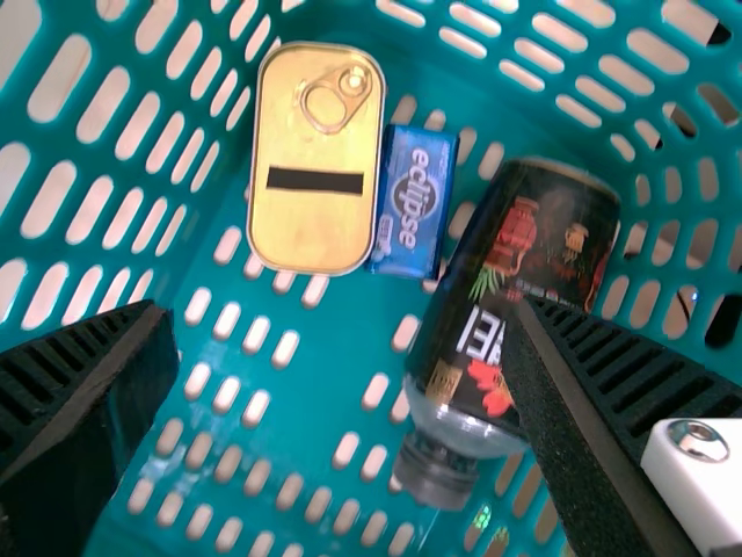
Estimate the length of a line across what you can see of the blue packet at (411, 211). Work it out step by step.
Actual span ≈ 7.5 cm
Edges: (401, 275), (424, 130)
Span in pixels = √((424 - 401)² + (275 - 130)²) = 147 px
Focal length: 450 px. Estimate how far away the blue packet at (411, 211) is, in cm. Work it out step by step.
Depth = focal length · actual span / span in pixels = 450 · 7.5 / 147 = 23.0 cm
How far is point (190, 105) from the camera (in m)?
0.181
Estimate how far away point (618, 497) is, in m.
0.062
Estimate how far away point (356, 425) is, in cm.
25.5
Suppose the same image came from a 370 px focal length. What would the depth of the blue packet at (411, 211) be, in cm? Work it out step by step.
Depth = focal length · actual span / span in pixels = 370 · 7.5 / 147 = 18.9 cm
